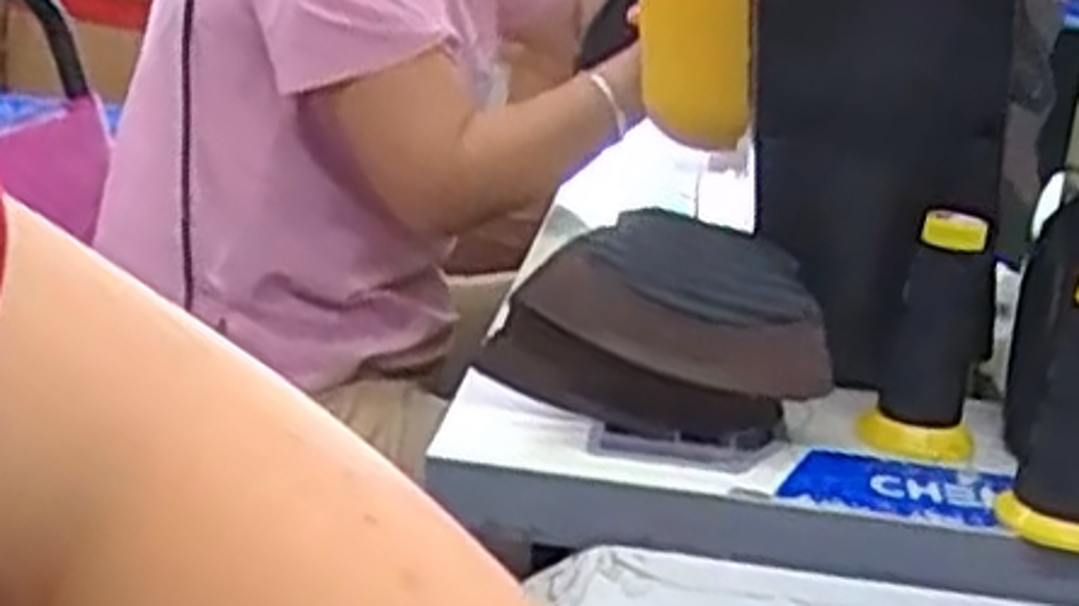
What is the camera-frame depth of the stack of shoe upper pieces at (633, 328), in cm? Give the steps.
Edges: (520, 284), (833, 387)
Actual size parallel to the image plane ≈ 16.9 cm
Size in pixels = √((833 − 520)² + (387 − 284)²) = 330 px
Focal length ≈ 1550 px
Depth = focal length × actual size / size in pixels = 1550 × 16.9 / 330 = 79.4 cm
